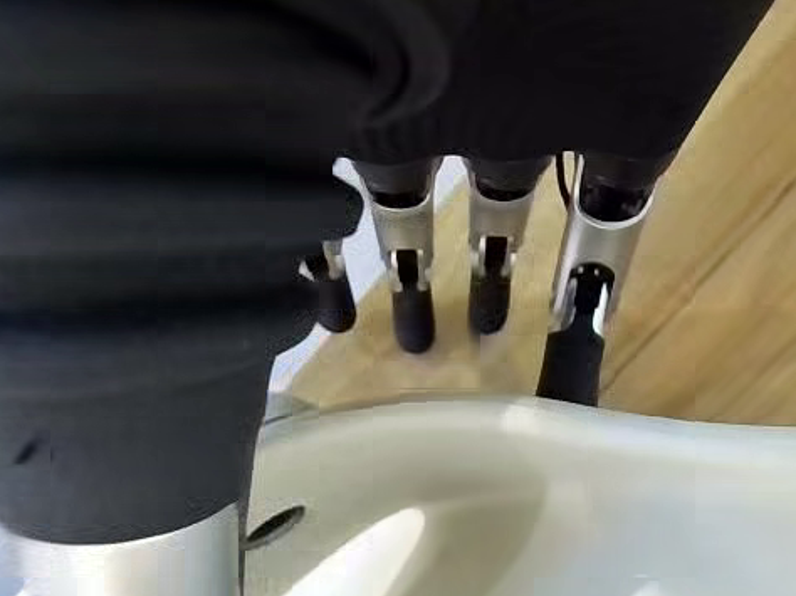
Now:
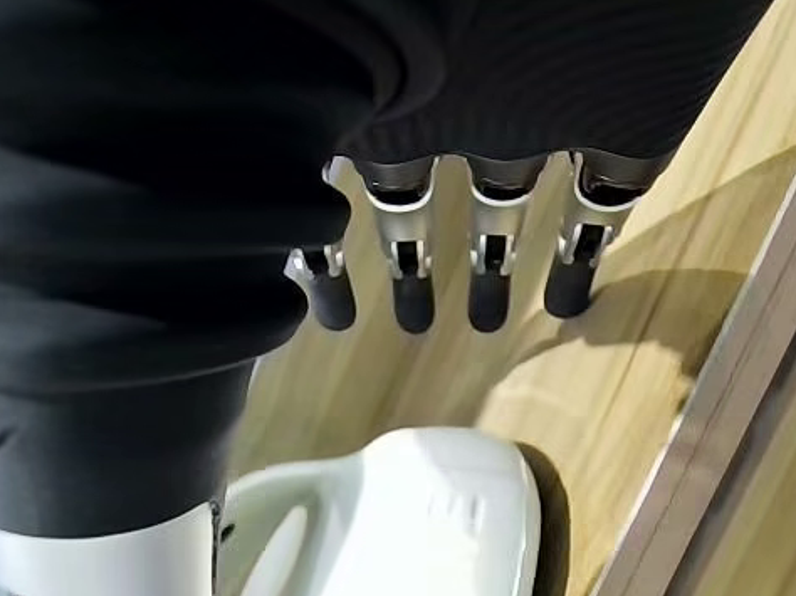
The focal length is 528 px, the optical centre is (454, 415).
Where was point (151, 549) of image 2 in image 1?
on the gripper
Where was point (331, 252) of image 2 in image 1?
on the gripper
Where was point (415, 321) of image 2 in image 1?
moved
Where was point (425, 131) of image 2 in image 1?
on the gripper
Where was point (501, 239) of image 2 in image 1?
on the gripper
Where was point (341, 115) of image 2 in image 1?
on the gripper
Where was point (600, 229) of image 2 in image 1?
moved
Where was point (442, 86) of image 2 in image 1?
on the gripper
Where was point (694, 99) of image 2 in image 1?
on the gripper
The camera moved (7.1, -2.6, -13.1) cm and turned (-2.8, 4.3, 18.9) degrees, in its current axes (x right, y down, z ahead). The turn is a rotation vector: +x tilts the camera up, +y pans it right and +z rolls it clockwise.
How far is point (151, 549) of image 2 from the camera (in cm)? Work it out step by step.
Same point in image 1: it moves with the camera, so can't triangulate
Depth ≈ 7.2 cm
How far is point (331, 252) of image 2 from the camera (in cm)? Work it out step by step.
Same point in image 1: it moves with the camera, so can't triangulate
Depth ≈ 14.4 cm
